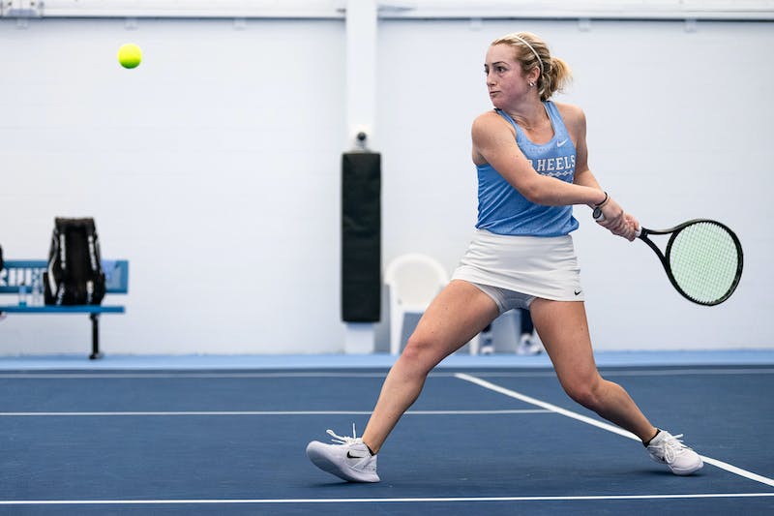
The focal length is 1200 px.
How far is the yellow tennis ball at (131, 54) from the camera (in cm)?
1175.0
